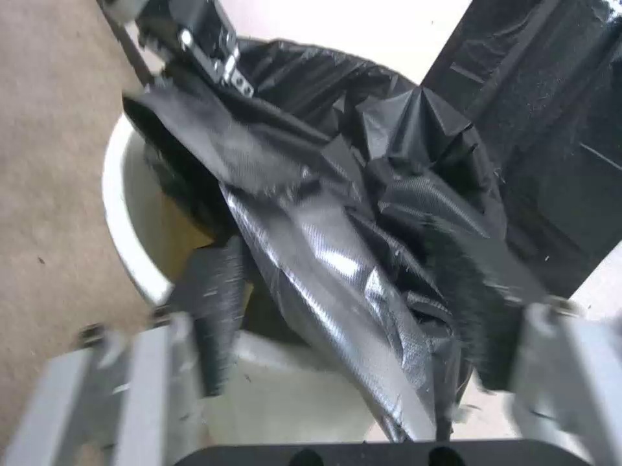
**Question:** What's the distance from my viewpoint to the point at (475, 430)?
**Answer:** approx. 48.6 cm

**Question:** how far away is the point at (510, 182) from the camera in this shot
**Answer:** approx. 40.8 cm

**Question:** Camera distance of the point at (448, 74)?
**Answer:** approx. 44.2 cm

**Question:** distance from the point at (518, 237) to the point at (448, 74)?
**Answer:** approx. 19.5 cm

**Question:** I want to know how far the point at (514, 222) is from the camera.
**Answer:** approx. 41.4 cm

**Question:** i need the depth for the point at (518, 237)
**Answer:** approx. 41.8 cm

